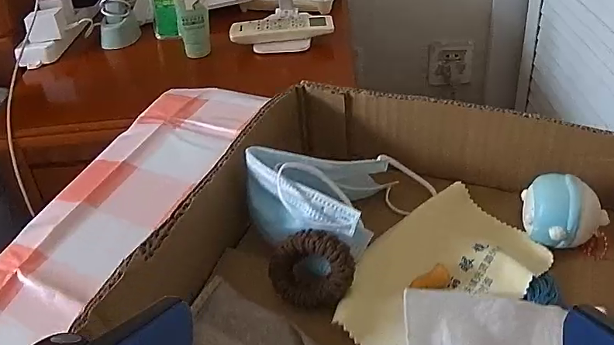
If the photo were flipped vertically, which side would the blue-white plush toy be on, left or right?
right

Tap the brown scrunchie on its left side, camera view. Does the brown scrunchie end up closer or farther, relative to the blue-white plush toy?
closer

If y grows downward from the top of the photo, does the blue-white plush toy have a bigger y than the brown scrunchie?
no

